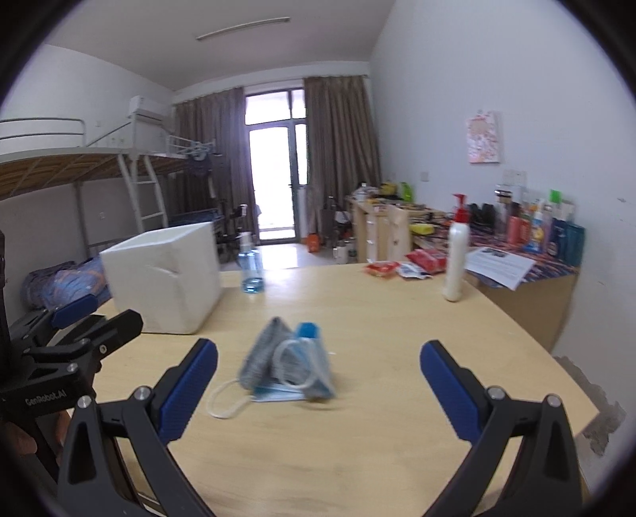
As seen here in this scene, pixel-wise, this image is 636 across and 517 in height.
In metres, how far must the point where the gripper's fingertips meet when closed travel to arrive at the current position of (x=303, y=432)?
0.14

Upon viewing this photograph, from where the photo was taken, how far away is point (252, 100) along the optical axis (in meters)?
3.21

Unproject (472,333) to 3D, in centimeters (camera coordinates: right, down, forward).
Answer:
(23.7, 9.6, 31.3)

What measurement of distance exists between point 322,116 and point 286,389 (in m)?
3.83

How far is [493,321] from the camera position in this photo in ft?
1.08

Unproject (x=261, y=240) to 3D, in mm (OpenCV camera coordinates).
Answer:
(-943, -504, 3928)

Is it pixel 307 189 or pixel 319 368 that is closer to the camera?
pixel 319 368

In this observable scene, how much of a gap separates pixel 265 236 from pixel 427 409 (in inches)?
155.55

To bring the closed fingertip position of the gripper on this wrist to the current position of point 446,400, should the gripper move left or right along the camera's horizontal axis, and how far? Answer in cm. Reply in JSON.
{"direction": "right", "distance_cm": 5.0}

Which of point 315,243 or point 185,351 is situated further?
point 315,243

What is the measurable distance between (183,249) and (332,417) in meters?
0.31

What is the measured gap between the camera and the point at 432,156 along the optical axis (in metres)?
1.69

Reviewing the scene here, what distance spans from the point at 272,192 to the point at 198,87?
247.0cm

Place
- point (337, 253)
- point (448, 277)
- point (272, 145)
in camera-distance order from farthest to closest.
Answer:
1. point (272, 145)
2. point (337, 253)
3. point (448, 277)

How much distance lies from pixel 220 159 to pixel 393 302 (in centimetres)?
362.0

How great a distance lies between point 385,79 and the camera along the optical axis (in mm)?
2328

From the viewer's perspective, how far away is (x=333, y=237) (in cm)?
347.0

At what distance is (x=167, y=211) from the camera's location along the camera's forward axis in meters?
3.36

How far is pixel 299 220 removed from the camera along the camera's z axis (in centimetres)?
387.6

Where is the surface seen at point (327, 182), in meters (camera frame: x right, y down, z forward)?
(0.130, -1.320, 3.490)

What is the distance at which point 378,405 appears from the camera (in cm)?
22.2

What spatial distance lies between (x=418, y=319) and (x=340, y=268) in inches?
11.06

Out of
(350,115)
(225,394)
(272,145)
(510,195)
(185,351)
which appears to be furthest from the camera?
(272,145)

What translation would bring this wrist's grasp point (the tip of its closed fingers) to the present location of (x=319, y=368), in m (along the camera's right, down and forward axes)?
(0.000, 0.056, 0.092)

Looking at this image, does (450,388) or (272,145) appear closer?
(450,388)

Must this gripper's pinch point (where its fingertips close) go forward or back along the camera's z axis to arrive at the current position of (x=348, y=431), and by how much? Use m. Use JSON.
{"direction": "forward", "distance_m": 0.065}

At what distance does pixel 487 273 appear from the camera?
0.52 metres
